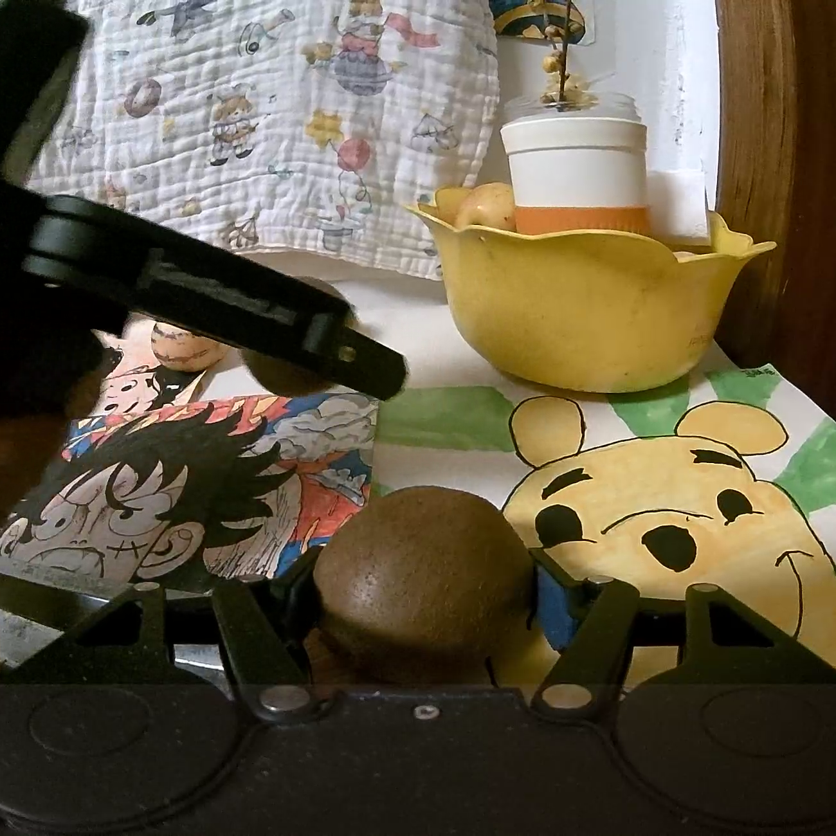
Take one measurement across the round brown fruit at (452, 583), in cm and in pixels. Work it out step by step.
Actual size: about 5.4 cm
Endpoints: (316, 585), (533, 583)
Apparent size = sqrt((533 - 316)^2 + (585 - 583)^2) = 217 px
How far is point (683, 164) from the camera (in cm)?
31.7
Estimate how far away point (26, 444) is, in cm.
10.3
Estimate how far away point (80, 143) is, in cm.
26.7
